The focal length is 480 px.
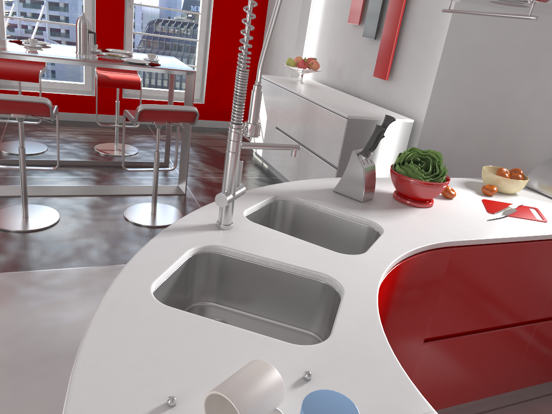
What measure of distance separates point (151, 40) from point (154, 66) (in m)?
2.45

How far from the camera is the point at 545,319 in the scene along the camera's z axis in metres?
2.02

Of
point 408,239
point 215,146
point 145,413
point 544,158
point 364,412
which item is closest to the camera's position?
point 145,413

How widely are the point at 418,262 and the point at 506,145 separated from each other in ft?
5.44

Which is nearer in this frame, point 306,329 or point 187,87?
point 306,329

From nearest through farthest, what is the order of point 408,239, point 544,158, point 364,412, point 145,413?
point 145,413, point 364,412, point 408,239, point 544,158

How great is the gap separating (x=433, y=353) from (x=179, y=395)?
126 centimetres

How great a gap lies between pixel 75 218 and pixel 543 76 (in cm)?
300

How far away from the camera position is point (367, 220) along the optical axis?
1635 millimetres

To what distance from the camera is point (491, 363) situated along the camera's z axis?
196 centimetres

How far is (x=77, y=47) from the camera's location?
352 cm

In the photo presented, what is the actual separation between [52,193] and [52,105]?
1005mm

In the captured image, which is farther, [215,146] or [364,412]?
[215,146]

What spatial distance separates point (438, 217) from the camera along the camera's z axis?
5.77 feet

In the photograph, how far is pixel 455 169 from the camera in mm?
3163

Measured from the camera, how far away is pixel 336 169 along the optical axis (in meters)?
3.64

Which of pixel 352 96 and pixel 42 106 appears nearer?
pixel 42 106

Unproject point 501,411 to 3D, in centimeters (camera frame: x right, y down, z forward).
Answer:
(101, 91, 213)

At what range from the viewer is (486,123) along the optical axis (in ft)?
9.60

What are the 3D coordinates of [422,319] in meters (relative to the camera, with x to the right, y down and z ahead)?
(0.51, 0.39, 1.67)

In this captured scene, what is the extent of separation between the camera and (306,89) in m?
4.42

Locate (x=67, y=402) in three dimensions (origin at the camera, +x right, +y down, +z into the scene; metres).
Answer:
(-0.32, 0.30, 0.74)

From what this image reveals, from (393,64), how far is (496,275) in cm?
273
